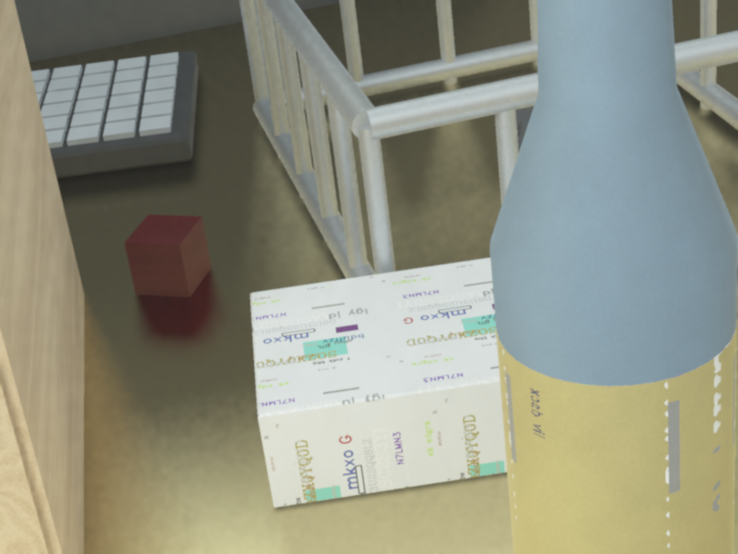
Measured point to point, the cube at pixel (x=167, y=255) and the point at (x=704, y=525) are 320 mm apart.
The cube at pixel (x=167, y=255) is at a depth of 634 mm.
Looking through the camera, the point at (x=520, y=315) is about 352 mm away.
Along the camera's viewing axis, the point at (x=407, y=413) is 493 mm out.
